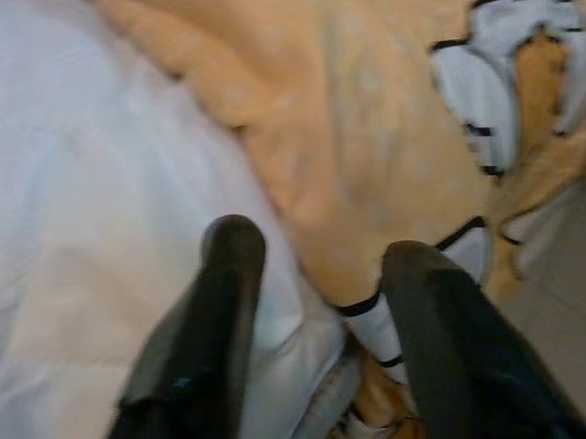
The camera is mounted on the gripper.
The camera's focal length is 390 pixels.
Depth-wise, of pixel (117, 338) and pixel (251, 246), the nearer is pixel (251, 246).
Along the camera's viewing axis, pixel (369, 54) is 0.177m out.
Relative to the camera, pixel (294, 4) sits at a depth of 0.168m.
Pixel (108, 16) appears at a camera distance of 0.180m.
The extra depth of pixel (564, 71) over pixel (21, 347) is 0.263m.
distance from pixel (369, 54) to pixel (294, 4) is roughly 0.040m
